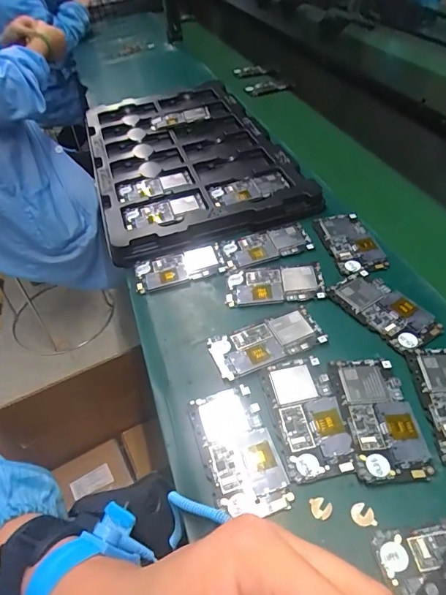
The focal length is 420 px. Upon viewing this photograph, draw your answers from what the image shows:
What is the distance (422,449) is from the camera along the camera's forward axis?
1.214 feet

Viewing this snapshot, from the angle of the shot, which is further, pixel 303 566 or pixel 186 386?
pixel 186 386

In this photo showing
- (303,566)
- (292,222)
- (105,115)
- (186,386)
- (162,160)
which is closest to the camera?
(303,566)

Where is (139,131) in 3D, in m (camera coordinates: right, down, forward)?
(-0.180, -0.356, 0.900)

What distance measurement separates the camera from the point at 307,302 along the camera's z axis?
1.698ft

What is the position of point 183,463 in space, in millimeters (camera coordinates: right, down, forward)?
(-37, 156, 396)

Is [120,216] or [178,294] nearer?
[178,294]

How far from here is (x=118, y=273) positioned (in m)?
1.199

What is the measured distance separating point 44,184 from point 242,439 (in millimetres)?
899

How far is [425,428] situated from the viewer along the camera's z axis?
0.385 m

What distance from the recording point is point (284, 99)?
3.552 feet

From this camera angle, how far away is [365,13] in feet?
4.850

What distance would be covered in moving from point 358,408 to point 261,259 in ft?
0.820

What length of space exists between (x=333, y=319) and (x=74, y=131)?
1.718 meters

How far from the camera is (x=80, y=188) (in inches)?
43.76

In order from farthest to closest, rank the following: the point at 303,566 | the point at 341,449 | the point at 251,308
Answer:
the point at 251,308, the point at 341,449, the point at 303,566

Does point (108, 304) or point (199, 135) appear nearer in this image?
point (199, 135)

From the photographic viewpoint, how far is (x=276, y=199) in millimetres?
666

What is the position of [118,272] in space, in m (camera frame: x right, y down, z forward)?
(-0.299, -0.072, 1.197)

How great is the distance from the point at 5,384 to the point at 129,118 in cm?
95.9

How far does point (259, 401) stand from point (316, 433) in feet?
0.209

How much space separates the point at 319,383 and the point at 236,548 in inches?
10.76

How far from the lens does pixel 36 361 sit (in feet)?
4.552
